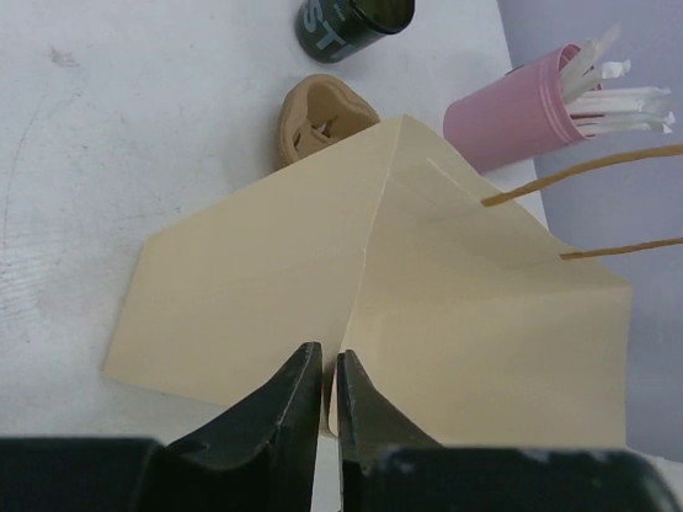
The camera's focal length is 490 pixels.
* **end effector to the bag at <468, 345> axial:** 15 centimetres.
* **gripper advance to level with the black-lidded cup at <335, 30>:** 40 centimetres.
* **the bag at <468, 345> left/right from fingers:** 11 centimetres right.
